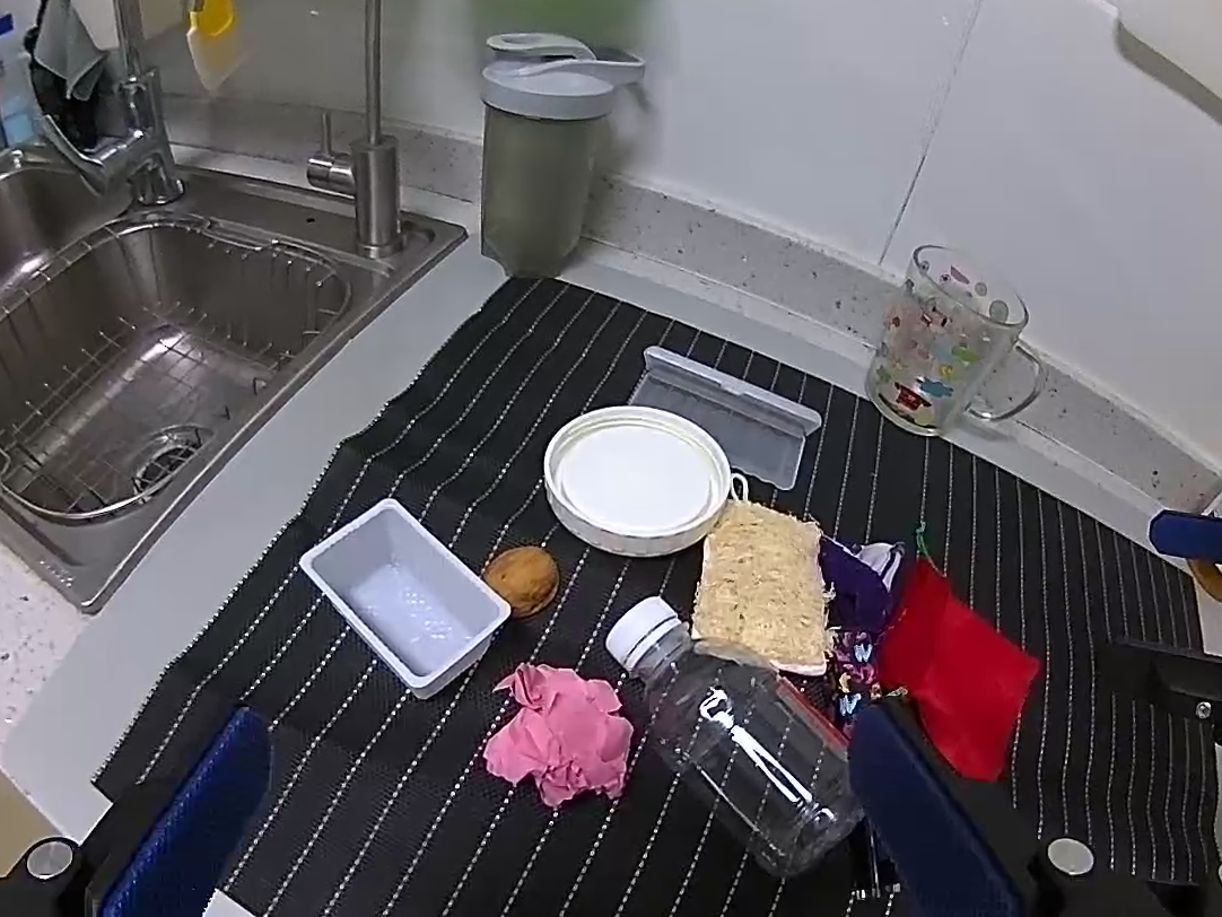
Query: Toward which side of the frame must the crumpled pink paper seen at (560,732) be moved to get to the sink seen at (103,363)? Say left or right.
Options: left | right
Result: left
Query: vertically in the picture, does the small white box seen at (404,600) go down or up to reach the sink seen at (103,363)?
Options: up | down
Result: up
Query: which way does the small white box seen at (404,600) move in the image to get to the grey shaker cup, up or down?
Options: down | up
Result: up
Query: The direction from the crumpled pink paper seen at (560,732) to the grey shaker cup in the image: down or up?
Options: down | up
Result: up
